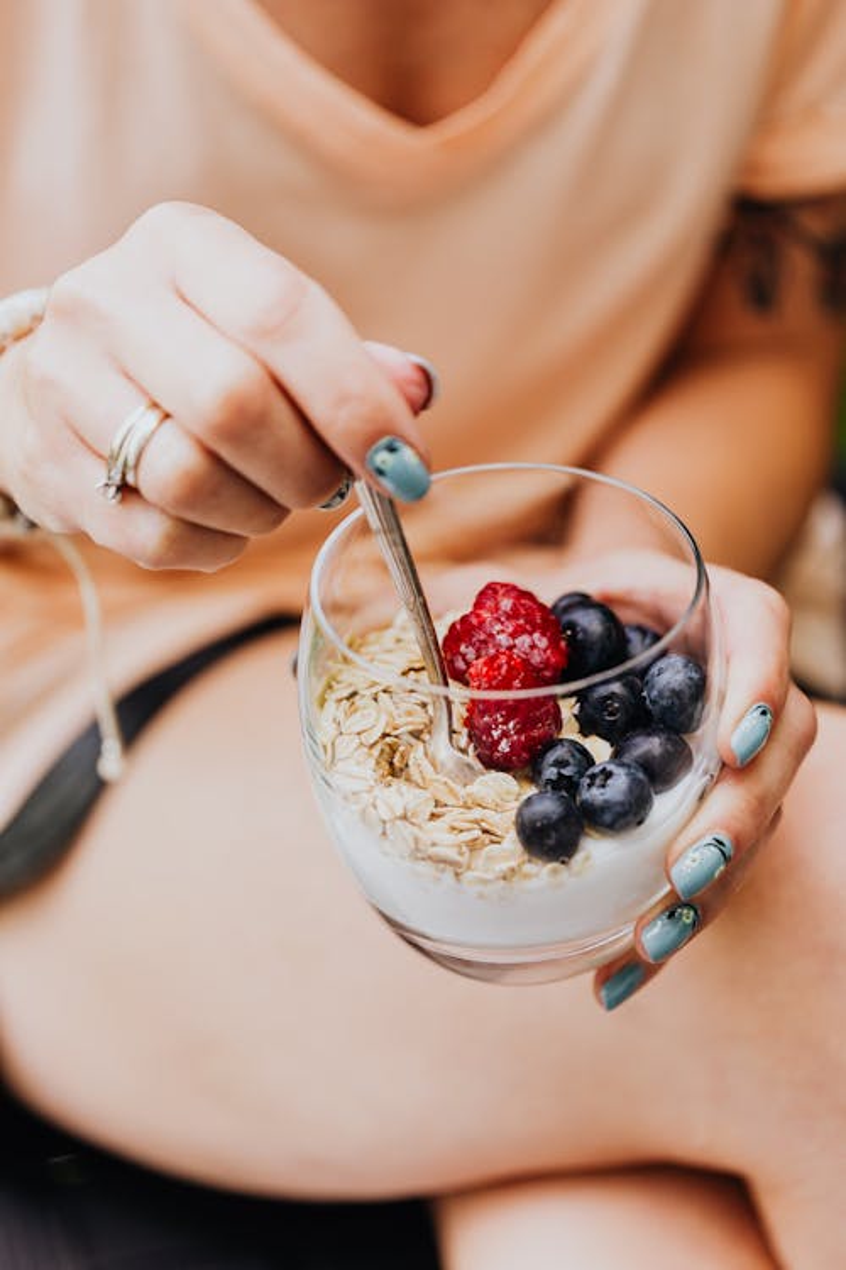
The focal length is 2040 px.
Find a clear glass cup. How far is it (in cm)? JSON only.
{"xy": [390, 718], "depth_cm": 41.8}
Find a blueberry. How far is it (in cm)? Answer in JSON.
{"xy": [615, 796], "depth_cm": 40.8}
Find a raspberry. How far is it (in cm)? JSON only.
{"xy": [506, 632], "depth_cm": 43.0}
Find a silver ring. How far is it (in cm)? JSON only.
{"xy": [129, 449], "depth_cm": 41.2}
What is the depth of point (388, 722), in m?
0.418
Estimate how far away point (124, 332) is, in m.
0.410
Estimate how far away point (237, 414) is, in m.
0.392
